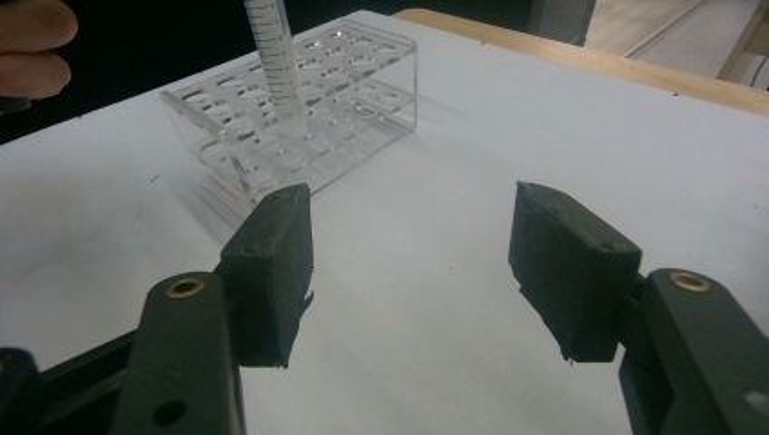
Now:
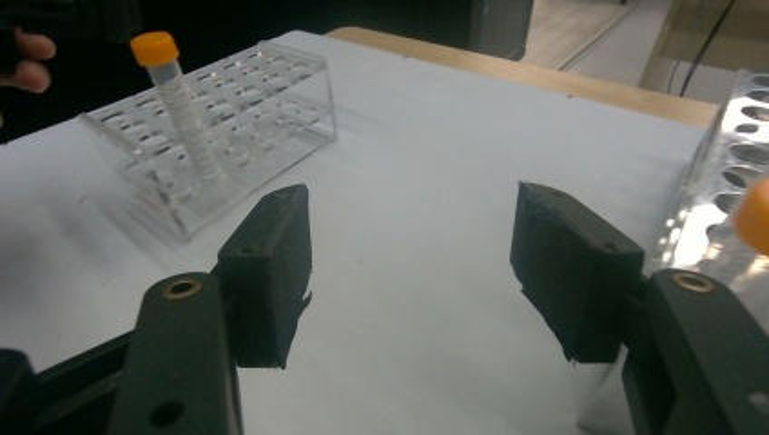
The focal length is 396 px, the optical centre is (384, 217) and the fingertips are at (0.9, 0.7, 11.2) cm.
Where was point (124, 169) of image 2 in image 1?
[199, 150]
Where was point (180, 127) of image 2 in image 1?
[263, 110]
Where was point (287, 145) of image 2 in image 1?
[366, 135]
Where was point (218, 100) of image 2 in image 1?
[302, 82]
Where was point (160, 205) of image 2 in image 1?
[237, 192]
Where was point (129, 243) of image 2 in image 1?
[202, 231]
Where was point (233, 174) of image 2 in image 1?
[311, 164]
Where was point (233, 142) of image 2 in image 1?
[311, 128]
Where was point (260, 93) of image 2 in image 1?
[346, 76]
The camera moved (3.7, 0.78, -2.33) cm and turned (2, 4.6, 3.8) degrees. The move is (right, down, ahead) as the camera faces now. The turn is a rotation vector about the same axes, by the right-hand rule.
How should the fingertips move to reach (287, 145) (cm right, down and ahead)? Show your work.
Same point in image 1: (366, 135)
Lens distortion: small
With the camera's turn undone = (366, 135) rotated by (-2, -4.6, -3.8) degrees = (329, 151)
Parallax in x = 329 − 287 = 42 px
Pixels from centre = 329 − 384 = -55 px
Depth = (focal length × move right − pixels from centre × move ahead) ÷ parallax = (396 × 3.7 − (-55) × (-2.33)) ÷ 42 = (1465.2 − 128.15) ÷ 42 = 1337.05 ÷ 42 = 31.8 cm
Right of the camera = (x − centre x) × depth ÷ focal length = (287 − 384) × 31.8 ÷ 396 = -7.8 cm
Down from the camera = (y − centre y) × depth ÷ focal length = (145 − 217) × 31.8 ÷ 396 = -5.8 cm
Offset = (right, down, depth) − fingertips = (-7.8, -5.8, 31.8) − (0.9, 0.7, 11.2) = (-8.7, -6.5, 20.6) cm
Between the fingers? no
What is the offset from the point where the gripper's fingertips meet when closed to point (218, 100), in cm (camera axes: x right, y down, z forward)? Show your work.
Same point in image 1: (302, 82)
Lens distortion: small
With the camera's turn undone = (302, 82) rotated by (-2, -4.6, -3.8) degrees = (261, 101)
Parallax in x = 261 − 218 = 43 px
Pixels from centre = 261 − 384 = -123 px
Depth = (focal length × move right − pixels from centre × move ahead) ÷ parallax = (396 × 3.7 − (-123) × (-2.33)) ÷ 43 = (1465.2 − 286.59) ÷ 43 = 1178.61 ÷ 43 = 27.4 cm
Right of the camera = (x − centre x) × depth ÷ focal length = (218 − 384) × 27.4 ÷ 396 = -11.5 cm
Down from the camera = (y − centre y) × depth ÷ focal length = (100 − 217) × 27.4 ÷ 396 = -8.1 cm
Offset = (right, down, depth) − fingertips = (-11.5, -8.1, 27.4) − (0.9, 0.7, 11.2) = (-12.4, -8.8, 16.2) cm
Between the fingers? no
